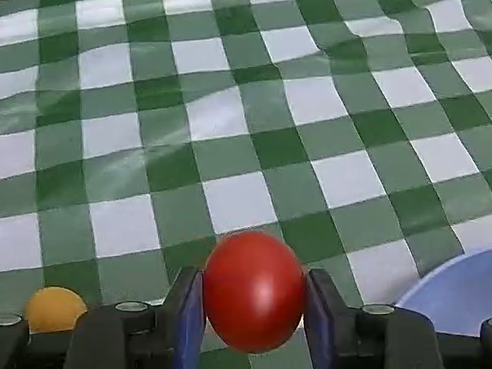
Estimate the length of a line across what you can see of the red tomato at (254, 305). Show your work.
True size ≈ 3.2 cm
Endpoints: (254, 231), (254, 352)
Size in pixels = 352 - 231 = 121 px
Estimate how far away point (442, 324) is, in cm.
25.9
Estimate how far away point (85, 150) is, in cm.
32.2
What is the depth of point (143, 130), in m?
0.334
